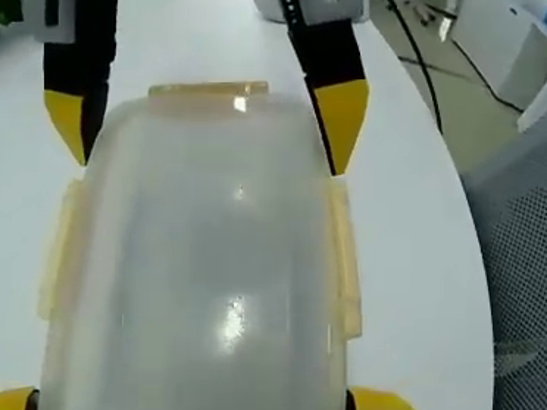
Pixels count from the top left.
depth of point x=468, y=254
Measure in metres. 0.204 m
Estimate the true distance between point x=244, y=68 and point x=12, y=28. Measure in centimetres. 52.7 cm
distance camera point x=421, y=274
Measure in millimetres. 192 mm
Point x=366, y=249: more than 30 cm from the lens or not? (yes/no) No
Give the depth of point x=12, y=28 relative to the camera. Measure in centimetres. 37.9 cm
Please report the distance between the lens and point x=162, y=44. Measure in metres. 0.303 m
